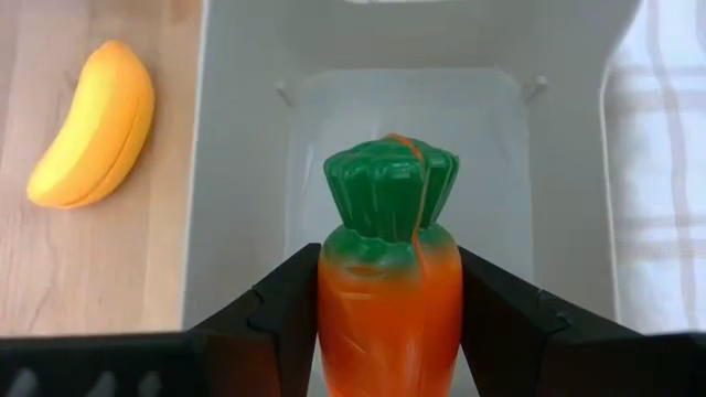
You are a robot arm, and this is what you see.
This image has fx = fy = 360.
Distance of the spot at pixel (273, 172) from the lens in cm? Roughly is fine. 16 centimeters
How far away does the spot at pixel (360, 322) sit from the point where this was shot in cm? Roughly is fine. 8 centimeters
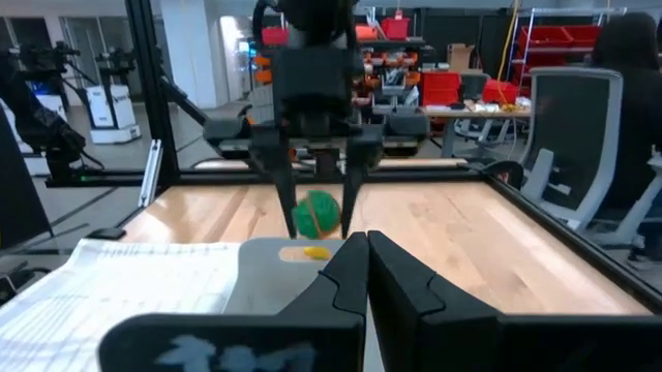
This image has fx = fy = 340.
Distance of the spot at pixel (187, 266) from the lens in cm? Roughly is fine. 45 centimeters
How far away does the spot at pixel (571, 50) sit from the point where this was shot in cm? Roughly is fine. 344 centimeters
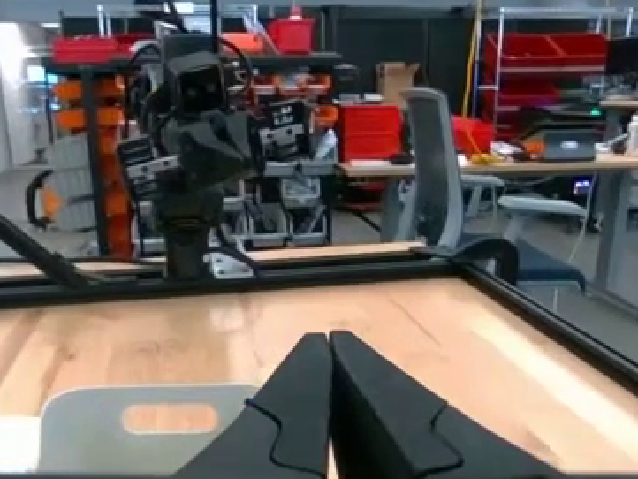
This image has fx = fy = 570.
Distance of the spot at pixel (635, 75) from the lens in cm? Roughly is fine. 383 centimeters
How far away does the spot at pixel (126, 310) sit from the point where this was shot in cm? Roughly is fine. 64 centimeters
